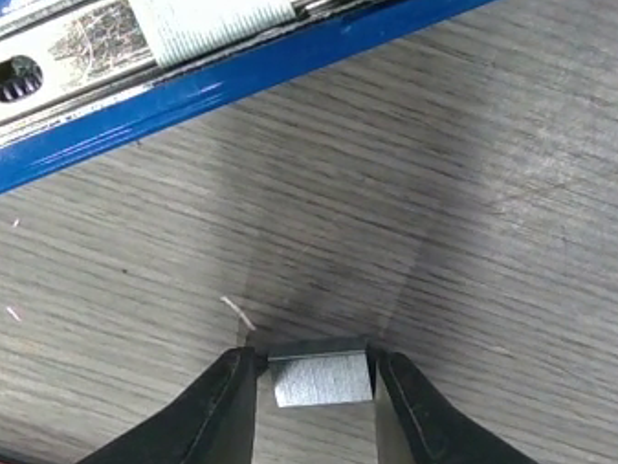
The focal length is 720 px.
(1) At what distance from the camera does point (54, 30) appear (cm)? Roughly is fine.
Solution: 10 cm
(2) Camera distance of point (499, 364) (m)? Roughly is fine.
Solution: 0.14 m
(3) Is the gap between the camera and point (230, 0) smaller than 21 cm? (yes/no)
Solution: Yes
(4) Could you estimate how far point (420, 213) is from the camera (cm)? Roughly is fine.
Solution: 13 cm
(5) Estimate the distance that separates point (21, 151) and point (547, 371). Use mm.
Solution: 109 mm
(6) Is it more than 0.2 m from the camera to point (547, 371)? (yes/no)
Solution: No
